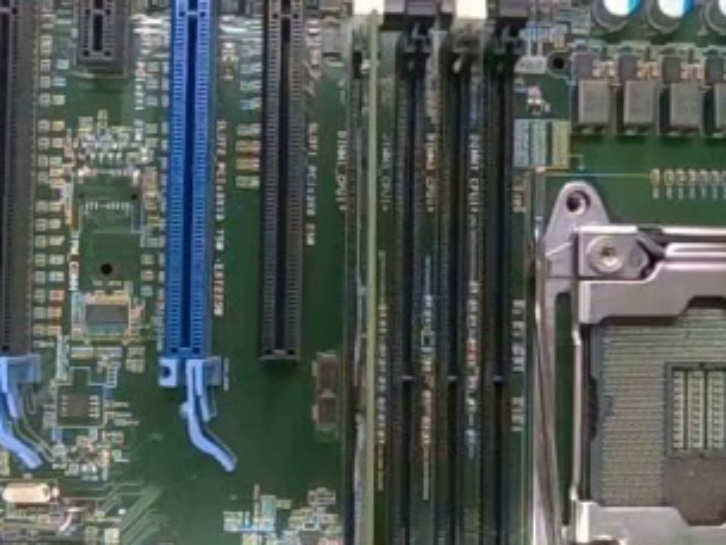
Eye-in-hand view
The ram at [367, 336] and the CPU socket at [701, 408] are 3 in apart.
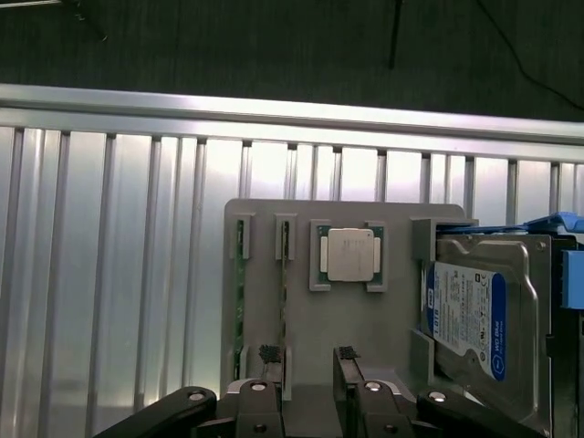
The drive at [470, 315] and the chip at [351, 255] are 4 in apart.
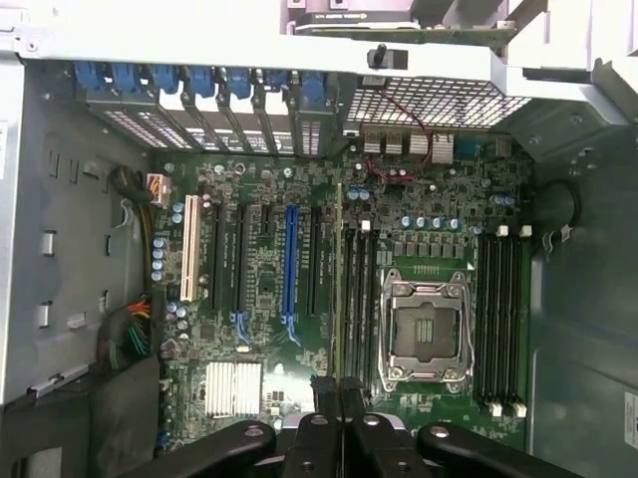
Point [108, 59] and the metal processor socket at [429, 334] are 12 in apart.
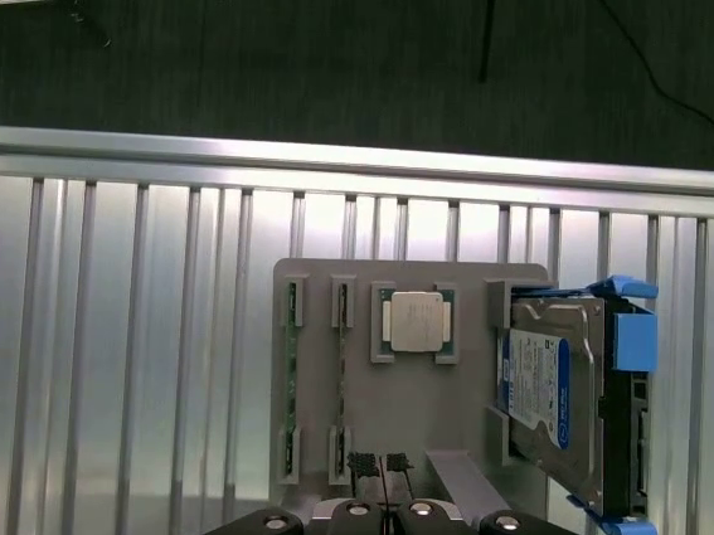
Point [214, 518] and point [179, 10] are 50 in apart.
